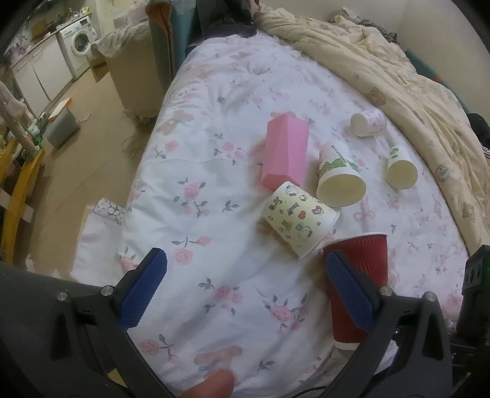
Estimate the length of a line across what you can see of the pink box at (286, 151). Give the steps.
Real span: about 5.7 cm
Edges: (264, 149), (306, 154)
Span in pixels = sqrt((306 - 264)^2 + (154 - 149)^2) = 42 px
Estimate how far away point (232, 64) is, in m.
0.393
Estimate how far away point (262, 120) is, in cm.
31.6
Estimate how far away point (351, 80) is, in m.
0.432
